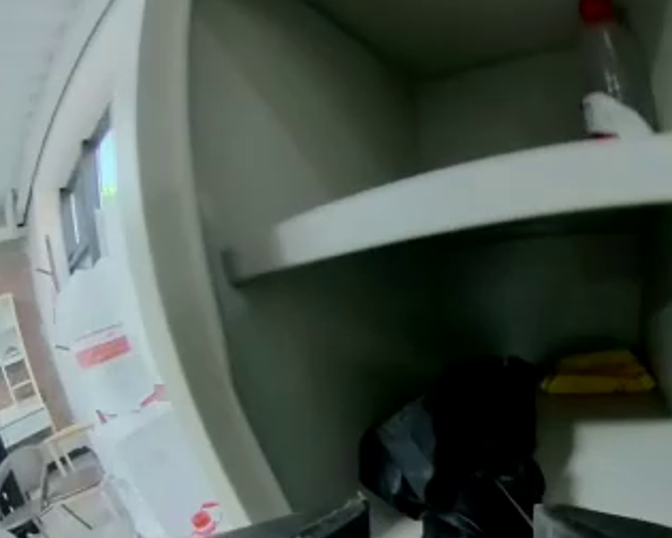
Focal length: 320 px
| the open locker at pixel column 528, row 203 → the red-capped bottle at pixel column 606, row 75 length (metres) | 0.323 |
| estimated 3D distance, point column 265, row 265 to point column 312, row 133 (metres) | 0.162 |
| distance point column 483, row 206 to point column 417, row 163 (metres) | 0.379 |
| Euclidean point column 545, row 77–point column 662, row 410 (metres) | 0.428 |
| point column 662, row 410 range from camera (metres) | 0.185 |
